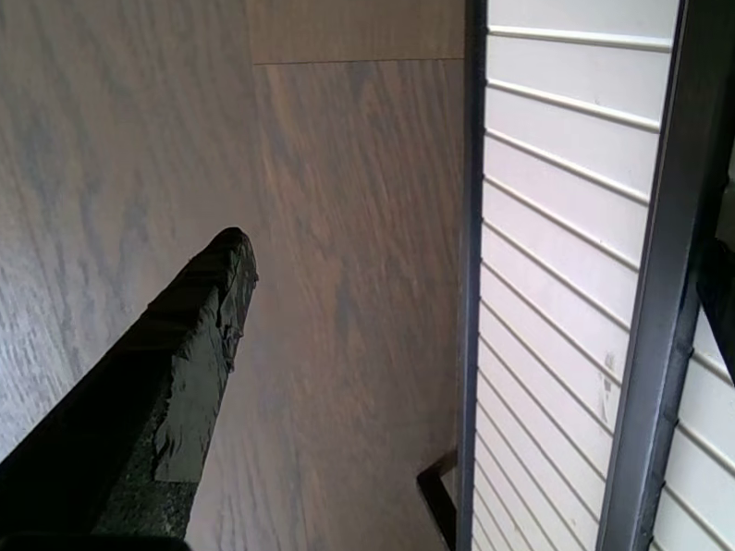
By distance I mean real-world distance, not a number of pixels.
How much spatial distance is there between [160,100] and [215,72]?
3.3cm

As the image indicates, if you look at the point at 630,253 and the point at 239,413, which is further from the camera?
the point at 239,413

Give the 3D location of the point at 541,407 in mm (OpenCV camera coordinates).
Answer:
(73, 55, 242)

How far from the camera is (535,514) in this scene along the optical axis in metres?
0.26

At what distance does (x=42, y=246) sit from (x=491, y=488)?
11.11 inches

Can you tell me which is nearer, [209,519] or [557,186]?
[557,186]

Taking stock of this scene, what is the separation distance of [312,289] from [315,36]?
0.510 feet

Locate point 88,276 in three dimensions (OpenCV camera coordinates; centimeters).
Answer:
(-16.0, 0.1, 35.9)

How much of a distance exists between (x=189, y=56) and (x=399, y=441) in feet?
1.01

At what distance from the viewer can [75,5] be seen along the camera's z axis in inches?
12.14

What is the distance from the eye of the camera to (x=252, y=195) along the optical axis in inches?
14.43

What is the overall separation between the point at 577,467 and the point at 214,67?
0.896ft

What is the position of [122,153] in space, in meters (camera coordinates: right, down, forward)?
(-0.132, -0.066, 0.339)

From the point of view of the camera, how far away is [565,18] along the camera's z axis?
0.19m

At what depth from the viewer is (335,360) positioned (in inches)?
16.72

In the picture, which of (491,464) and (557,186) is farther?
(491,464)

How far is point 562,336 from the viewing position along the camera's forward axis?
21.5 cm

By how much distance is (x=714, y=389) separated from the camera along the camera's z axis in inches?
5.21

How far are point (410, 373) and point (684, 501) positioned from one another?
30.1 cm

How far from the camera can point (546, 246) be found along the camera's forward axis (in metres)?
0.22

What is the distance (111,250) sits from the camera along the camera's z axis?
0.36 meters

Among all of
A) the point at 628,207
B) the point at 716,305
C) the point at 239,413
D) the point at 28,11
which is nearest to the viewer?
the point at 716,305

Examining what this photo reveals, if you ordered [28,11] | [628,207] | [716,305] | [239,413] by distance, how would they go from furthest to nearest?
[239,413]
[28,11]
[628,207]
[716,305]
